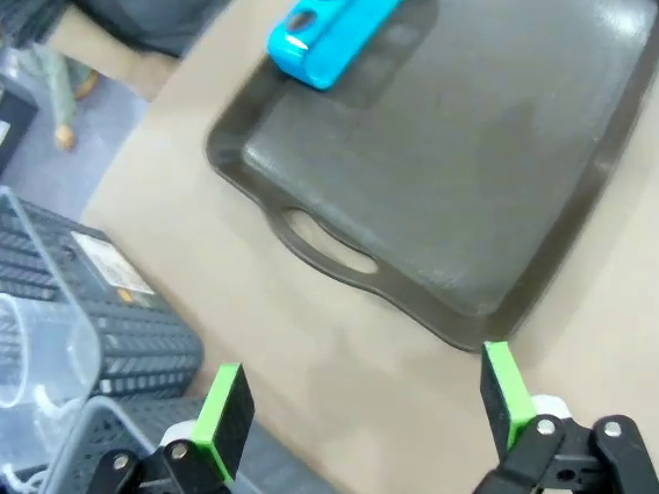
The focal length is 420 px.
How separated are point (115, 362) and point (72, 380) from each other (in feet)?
0.43

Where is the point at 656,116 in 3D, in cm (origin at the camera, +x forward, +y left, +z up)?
(25.3, -26.1, 10.4)

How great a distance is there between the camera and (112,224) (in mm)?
402

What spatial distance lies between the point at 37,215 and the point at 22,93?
252.3 cm

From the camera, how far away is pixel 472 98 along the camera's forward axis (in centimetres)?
30.0

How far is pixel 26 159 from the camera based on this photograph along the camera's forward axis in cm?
201.8

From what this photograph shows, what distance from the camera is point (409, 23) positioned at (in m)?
0.33

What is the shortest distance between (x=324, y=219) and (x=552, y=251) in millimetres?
167

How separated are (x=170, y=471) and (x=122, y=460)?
0.045 feet

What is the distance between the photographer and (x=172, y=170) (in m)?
0.39

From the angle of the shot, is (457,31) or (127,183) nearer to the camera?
(457,31)

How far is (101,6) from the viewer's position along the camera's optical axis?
468mm

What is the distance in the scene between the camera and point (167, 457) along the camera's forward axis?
0.09 metres

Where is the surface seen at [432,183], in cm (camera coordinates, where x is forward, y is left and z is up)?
(30.0, -7.5, 4.7)

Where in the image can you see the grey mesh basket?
(124, 323)

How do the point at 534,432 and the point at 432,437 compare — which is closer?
the point at 534,432

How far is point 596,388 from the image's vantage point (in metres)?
0.24

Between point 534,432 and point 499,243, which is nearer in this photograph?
point 534,432
